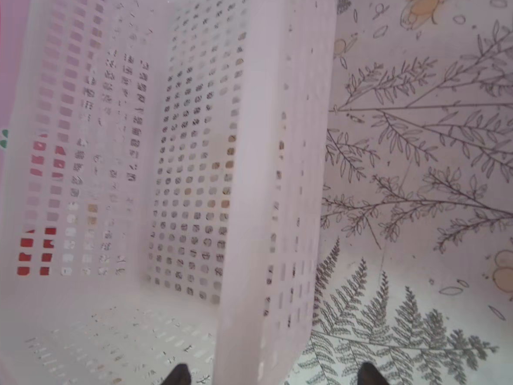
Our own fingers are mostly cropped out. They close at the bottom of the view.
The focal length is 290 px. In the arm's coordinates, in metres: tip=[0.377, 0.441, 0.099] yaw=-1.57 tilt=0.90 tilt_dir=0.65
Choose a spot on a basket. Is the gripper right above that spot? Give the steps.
Basket: at (158, 228)
Spot straight below the gripper: (270, 382)
Error right in the picture ~ -0.184 m
Error up in the picture ~ 0.076 m
Picture right, in the arm's axes = (cos(yaw), sin(yaw)) = (cos(-1.57), sin(-1.57)) = (0.001, -1.000)
Picture up, in the arm's axes = (-sin(yaw), cos(yaw)) = (1.000, 0.001)
Move = error right * picture right + error up * picture up = -0.184 * (0.001, -1.000) + 0.076 * (1.000, 0.001) = (0.076, 0.184) m
Target = tip + move = (0.377, 0.441) + (0.076, 0.184) = (0.453, 0.625) m
Distance to move = sqrt(0.076**2 + 0.184**2) = 0.199 m
Lined up (within 0.02 m)? 0.199 >= 0.02, so no
